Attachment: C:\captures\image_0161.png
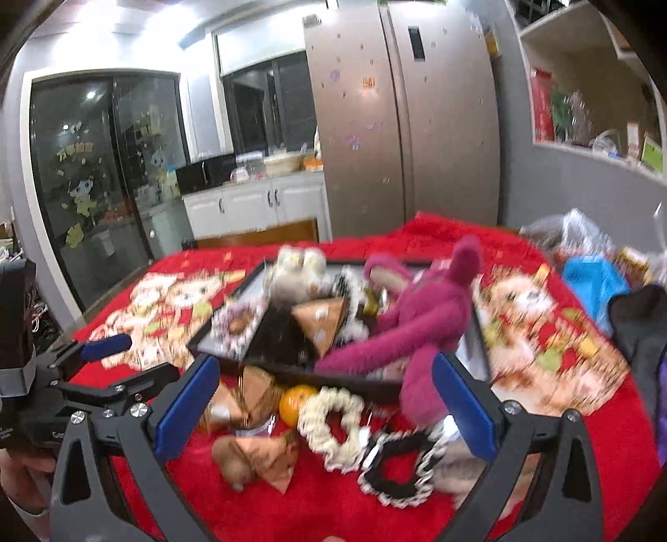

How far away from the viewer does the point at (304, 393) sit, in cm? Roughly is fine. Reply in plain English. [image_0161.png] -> Roughly 20 centimeters from the viewpoint.
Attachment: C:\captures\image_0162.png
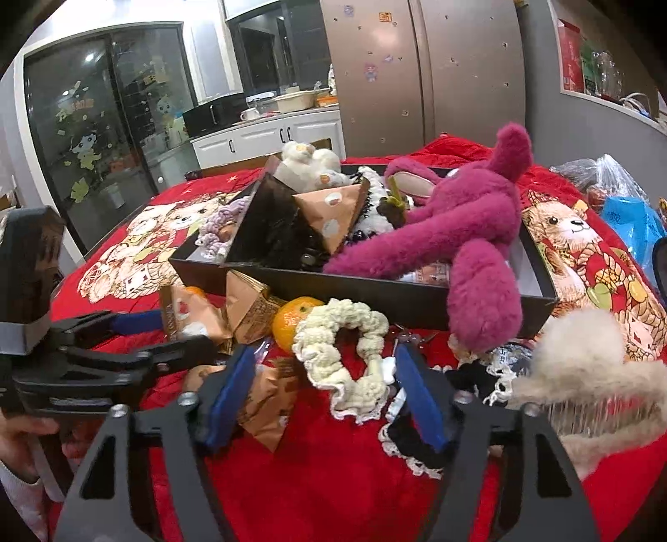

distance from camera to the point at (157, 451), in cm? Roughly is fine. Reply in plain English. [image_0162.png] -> 11 centimeters.
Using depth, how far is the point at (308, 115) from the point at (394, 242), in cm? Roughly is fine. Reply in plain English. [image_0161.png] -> About 183 centimeters, straight-line.
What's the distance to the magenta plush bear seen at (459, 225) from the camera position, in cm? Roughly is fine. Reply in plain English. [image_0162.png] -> 13 centimeters, roughly.
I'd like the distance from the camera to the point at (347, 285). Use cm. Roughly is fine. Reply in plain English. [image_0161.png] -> That's 30 centimeters.
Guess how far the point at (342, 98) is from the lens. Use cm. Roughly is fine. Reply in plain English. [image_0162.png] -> Around 97 centimeters.
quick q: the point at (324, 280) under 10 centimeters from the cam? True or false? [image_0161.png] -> false
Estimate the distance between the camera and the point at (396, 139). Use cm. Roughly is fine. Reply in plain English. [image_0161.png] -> The camera is 104 centimeters from the point at (396, 139).
